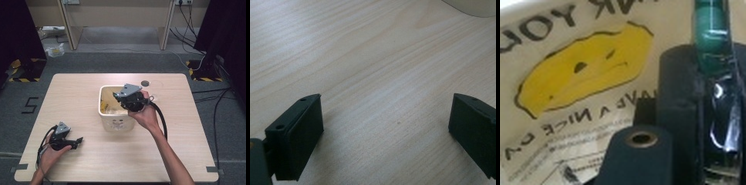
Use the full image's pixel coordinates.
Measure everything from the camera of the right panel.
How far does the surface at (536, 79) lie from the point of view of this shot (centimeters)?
Depth: 20.4 cm.

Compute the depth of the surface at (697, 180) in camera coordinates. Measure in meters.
About 0.080 m.

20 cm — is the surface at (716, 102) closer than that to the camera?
Yep.

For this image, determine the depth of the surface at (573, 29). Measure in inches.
About 7.3 in from the camera.

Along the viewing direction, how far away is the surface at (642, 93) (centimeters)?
Looks like 28.2 cm.

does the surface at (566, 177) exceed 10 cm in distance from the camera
Yep.

